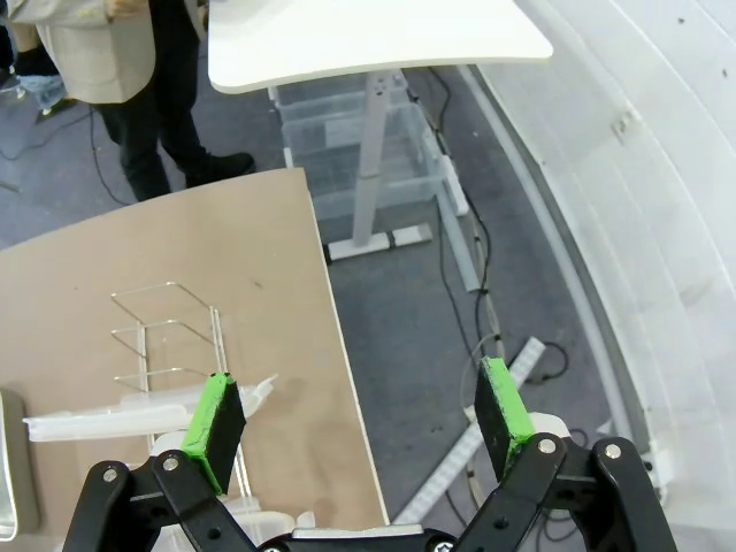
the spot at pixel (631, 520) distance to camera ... 0.064 meters
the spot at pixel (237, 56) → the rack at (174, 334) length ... 0.473 meters
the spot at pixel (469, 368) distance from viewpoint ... 1.443 meters
